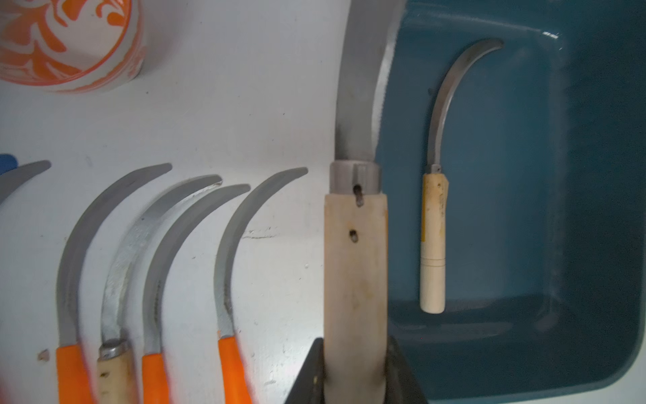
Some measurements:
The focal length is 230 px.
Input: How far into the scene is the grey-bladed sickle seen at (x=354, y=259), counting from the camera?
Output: 8.2 centimeters
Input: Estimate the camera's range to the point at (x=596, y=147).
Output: 22.5 centimeters
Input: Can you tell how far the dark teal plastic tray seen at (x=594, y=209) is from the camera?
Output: 22.4 centimeters
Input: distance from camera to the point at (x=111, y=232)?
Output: 20.2 centimeters
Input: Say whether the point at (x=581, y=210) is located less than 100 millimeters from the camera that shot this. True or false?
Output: false
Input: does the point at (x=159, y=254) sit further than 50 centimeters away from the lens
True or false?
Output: false
